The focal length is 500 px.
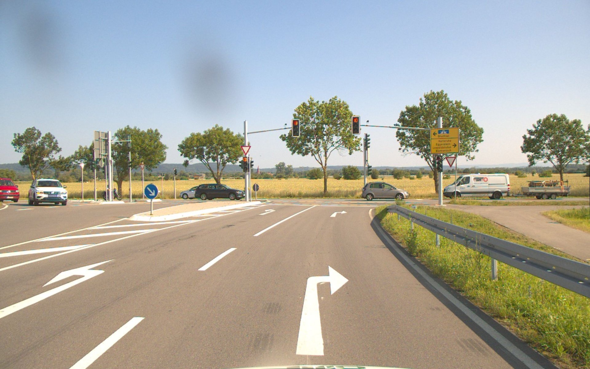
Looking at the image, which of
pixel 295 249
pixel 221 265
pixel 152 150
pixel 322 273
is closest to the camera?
pixel 322 273

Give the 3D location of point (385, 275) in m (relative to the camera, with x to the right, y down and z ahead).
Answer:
(1.46, 1.52, 8.45)

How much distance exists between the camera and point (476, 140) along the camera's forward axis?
6078 centimetres

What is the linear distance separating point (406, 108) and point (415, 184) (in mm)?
19138

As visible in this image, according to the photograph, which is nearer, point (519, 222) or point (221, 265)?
point (221, 265)

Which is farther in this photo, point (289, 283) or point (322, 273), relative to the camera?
point (322, 273)

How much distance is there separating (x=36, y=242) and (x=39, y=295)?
657 cm

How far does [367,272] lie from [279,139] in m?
54.9

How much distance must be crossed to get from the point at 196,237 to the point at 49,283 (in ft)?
21.8

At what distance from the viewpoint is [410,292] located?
7027mm

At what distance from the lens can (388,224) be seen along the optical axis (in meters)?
18.4

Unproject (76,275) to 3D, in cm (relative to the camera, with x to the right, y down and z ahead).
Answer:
(-358, 144, 794)

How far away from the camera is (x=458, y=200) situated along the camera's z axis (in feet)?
124

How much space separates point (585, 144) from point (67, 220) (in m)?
57.8

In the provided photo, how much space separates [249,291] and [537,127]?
61.7 meters

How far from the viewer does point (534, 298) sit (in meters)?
6.11

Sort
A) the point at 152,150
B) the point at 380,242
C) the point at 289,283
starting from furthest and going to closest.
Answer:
the point at 152,150
the point at 380,242
the point at 289,283

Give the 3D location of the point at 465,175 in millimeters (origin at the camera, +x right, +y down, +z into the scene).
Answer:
(15441, -530, 46362)

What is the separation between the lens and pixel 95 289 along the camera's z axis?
6975 mm

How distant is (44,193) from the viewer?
30.7m

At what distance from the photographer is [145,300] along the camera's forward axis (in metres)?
6.36

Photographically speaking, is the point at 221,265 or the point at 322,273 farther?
the point at 221,265

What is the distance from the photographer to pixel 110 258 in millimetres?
9876
